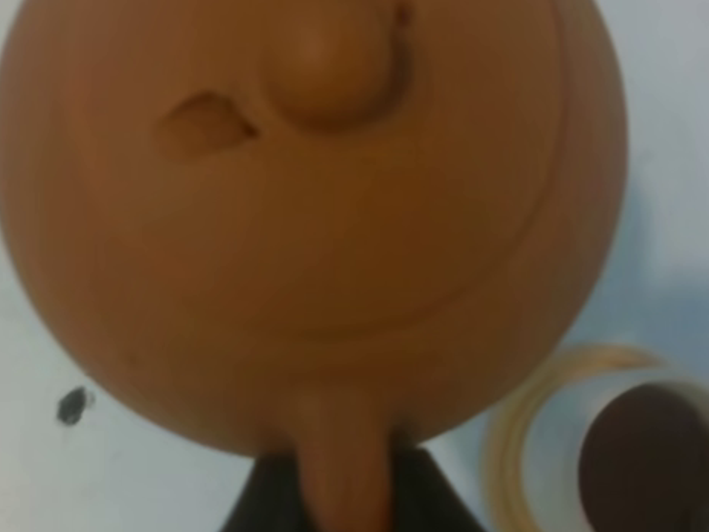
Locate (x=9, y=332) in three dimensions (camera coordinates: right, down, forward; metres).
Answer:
(-0.095, 0.018, 0.253)

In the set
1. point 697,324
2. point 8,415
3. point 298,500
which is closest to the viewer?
point 298,500

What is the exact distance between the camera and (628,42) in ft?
0.969

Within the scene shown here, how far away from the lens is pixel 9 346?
253 millimetres

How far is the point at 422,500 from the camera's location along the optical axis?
10.1 cm

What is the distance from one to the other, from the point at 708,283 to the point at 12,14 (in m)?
0.220

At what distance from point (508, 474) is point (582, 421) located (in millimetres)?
41

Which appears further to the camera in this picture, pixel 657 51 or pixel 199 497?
pixel 657 51

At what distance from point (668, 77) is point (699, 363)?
0.290 feet

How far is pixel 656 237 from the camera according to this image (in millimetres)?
288

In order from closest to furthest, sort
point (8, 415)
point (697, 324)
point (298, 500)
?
1. point (298, 500)
2. point (8, 415)
3. point (697, 324)

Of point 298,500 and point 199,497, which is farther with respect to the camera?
point 199,497

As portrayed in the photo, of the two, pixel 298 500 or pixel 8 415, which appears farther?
pixel 8 415

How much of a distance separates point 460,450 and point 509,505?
2.0 centimetres

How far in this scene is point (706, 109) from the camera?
0.297 m

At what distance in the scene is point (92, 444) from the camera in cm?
25.3

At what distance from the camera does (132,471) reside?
0.831ft

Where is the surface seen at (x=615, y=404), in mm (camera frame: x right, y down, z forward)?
(70, 37, 258)

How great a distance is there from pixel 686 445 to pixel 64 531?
16.9 cm

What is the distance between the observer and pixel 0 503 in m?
0.246

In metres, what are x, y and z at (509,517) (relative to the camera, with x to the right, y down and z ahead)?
(0.044, 0.071, 0.268)

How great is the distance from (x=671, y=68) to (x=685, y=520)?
0.136 m

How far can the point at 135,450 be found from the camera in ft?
0.835
